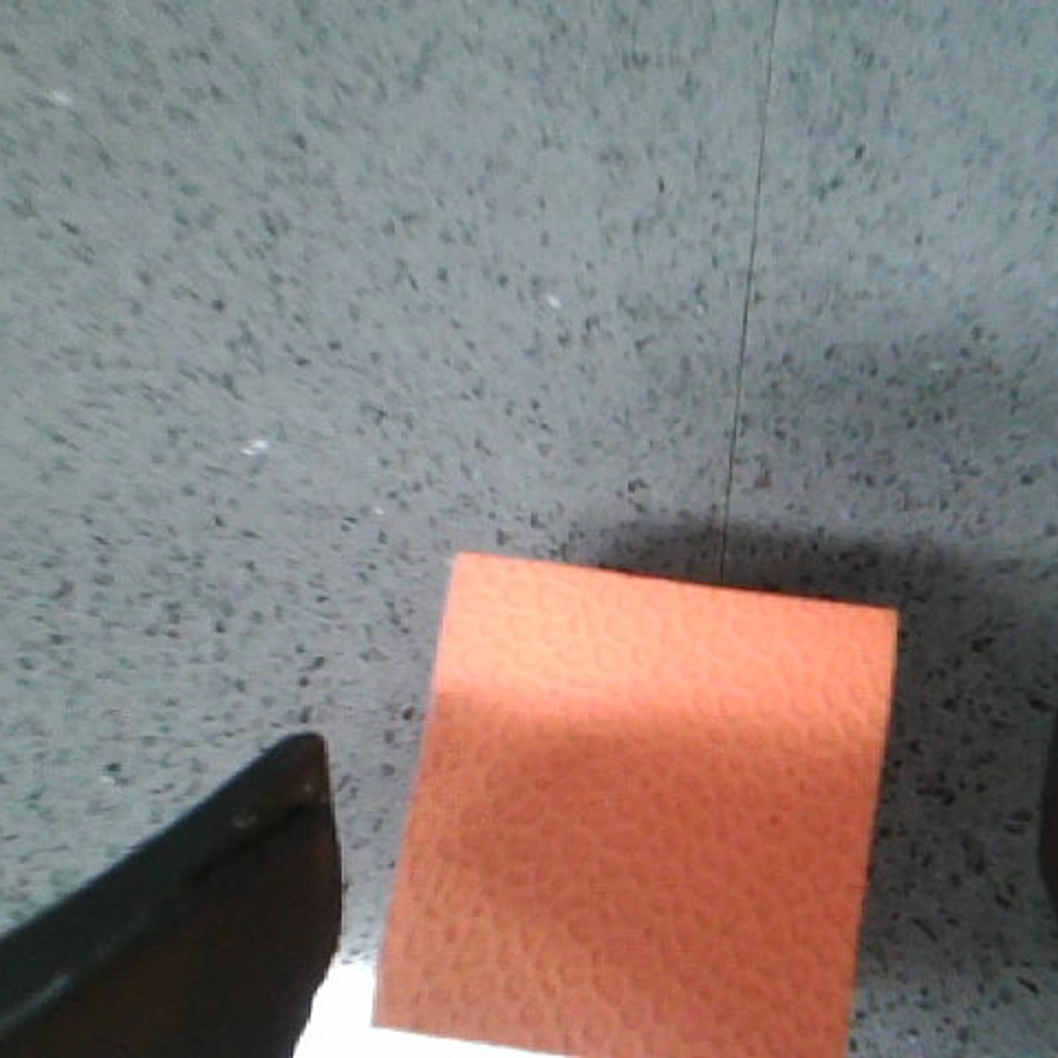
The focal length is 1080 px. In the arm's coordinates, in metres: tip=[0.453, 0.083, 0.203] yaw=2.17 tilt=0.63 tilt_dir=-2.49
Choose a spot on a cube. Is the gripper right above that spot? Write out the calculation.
Cube: at (644, 805)
Spot straight below the gripper: (704, 802)
Offset right in the picture ≈ -0.007 m
Offset up in the picture ≈ 0.000 m
Picture right, in the arm's axes = (cos(yaw), sin(yaw)) = (cos(2.17), sin(2.17)) = (-0.564, 0.826)
Picture up, in the arm's axes = (-sin(yaw), cos(yaw)) = (-0.826, -0.564)
Move = offset right × picture right + offset up × picture up = -0.007 × (-0.564, 0.826) + 0.000 × (-0.826, -0.564) = (0.004, -0.006) m
New position = tip + move = (0.453, 0.083) + (0.004, -0.006) = (0.457, 0.077) m
Length of the move = √(0.004² + (-0.006)²) = 0.007 m
Lined up (within 0.02 m)? 0.007 < 0.02, so yes
